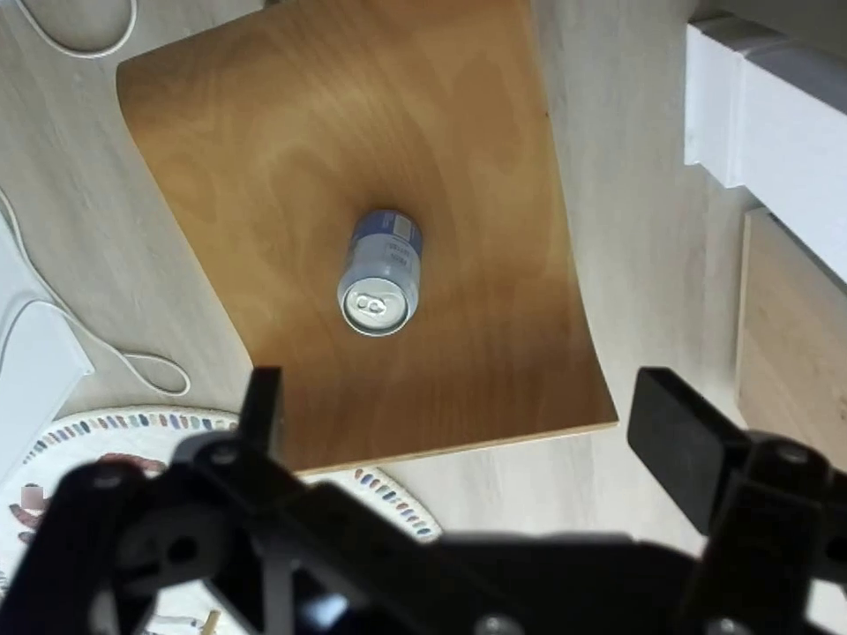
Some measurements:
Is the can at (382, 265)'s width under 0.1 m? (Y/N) Y
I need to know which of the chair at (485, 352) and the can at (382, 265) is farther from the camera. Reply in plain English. The chair is the more distant one.
